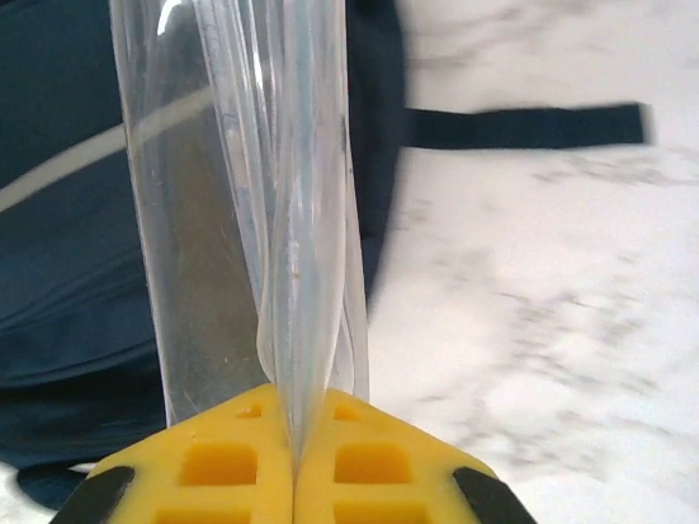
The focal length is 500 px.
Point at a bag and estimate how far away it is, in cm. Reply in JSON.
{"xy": [3, 169], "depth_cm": 25.7}
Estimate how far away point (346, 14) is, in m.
0.262
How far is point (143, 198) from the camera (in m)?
0.227
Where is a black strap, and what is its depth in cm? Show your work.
Pixel: (522, 124)
Endpoints: (527, 108), (528, 149)
Size in the image = √((528 - 527)² + (149 - 108)²) = 41 px
Actual size ≈ 2.4 cm
Distance from the camera = focal length · actual size / size in the image = 500 · 2.4 / 41 = 29.3 cm
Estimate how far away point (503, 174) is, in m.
0.288
